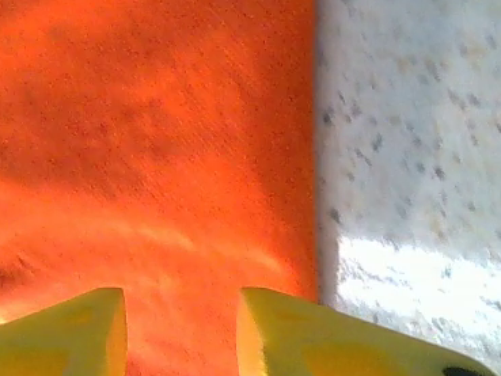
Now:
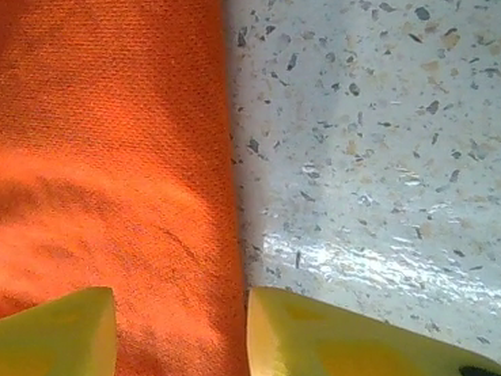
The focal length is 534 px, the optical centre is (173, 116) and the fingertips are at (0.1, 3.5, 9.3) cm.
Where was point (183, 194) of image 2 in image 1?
[266, 257]
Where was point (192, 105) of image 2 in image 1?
[281, 179]
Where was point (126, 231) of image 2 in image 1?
[205, 289]
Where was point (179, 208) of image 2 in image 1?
[261, 270]
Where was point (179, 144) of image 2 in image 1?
[267, 214]
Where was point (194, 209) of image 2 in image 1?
[276, 272]
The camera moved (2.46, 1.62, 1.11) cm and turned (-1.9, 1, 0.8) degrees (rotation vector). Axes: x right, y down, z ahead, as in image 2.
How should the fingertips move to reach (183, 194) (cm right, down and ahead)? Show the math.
Match in image 1: (266, 257)
Lens distortion: small
Corrected for the turn = (266, 257) rotated by (1.9, -1, -0.8) degrees = (258, 237)
Shift in x = 258 − 183 = 75 px
Pixels from centre = 258 − 173 = 85 px
Depth = (focal length × move right − pixels from centre × move ahead) ÷ shift = (534 × 2.46 − 85 × 1.11) ÷ 75 = (1313.64 − 94.35) ÷ 75 = 1219.29 ÷ 75 = 16.3 cm
Right of the camera = (x − centre x) × depth ÷ focal length = (183 − 173) × 16.3 ÷ 534 = 0.3 cm
Down from the camera = (y − centre y) × depth ÷ focal length = (194 − 116) × 16.3 ÷ 534 = 2.4 cm
Offset = (right, down, depth) − fingertips = (0.3, 2.4, 16.3) − (0.1, 3.5, 9.3) = (0.2, -1.1, 7.0) cm
Between the fingers? no
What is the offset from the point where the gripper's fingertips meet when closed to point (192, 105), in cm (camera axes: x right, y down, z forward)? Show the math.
Match in image 1: (281, 179)
Lens distortion: small
Corrected for the turn = (281, 179) rotated by (1.9, -1, -0.8) degrees = (272, 159)
Shift in x = 272 − 192 = 80 px
Pixels from centre = 272 − 173 = 99 px
Depth = (focal length × move right − pixels from centre × move ahead) ÷ shift = (534 × 2.46 − 99 × 1.11) ÷ 80 = (1313.64 − 109.89) ÷ 80 = 1203.75 ÷ 80 = 15.0 cm
Right of the camera = (x − centre x) × depth ÷ focal length = (192 − 173) × 15.0 ÷ 534 = 0.5 cm
Down from the camera = (y − centre y) × depth ÷ focal length = (105 − 116) × 15.0 ÷ 534 = -0.3 cm
Offset = (right, down, depth) − fingertips = (0.5, -0.3, 15.0) − (0.1, 3.5, 9.3) = (0.4, -3.8, 5.7) cm
Between the fingers? no
